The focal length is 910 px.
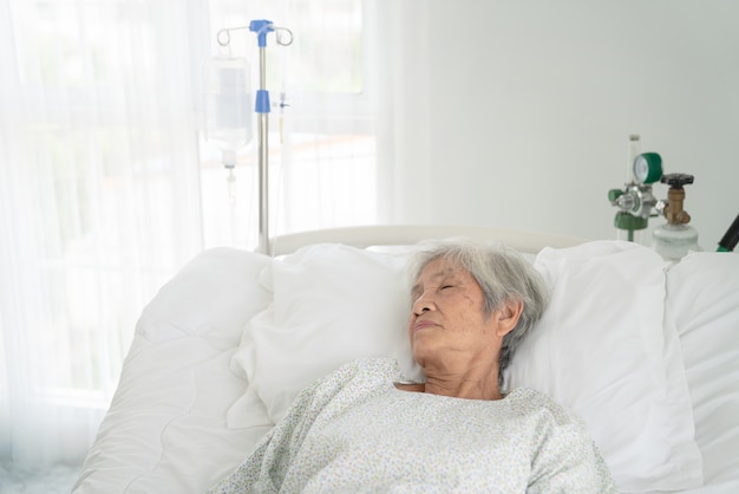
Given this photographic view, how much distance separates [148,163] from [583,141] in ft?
4.50

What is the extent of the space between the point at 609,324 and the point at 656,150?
102 cm

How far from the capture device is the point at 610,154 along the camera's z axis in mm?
2643

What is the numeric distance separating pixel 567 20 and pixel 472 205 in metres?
0.60

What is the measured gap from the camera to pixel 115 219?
301cm

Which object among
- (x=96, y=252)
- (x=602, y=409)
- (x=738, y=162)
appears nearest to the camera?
(x=602, y=409)

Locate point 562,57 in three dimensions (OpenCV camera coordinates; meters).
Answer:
(0.55, -0.54, 2.60)

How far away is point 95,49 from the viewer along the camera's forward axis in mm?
2861

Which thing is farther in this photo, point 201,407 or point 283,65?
point 283,65

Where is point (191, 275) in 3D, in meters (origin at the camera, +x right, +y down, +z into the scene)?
(-0.43, 0.07, 2.18)

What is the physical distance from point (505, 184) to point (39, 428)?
5.99 feet

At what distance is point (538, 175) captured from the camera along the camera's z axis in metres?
2.70

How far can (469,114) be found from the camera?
2707 millimetres

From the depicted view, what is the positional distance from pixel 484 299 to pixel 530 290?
0.12 metres

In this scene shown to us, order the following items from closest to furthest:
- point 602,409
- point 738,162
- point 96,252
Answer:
point 602,409, point 738,162, point 96,252

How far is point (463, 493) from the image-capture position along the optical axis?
142cm

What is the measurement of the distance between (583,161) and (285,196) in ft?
2.97

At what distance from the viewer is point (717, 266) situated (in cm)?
186

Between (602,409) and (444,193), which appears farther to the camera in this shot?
(444,193)

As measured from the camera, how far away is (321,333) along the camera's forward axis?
190cm

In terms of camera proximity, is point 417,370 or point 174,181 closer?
point 417,370

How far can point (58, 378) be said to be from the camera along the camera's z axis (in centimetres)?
317

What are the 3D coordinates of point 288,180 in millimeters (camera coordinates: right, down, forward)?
(-250, -206, 2809)
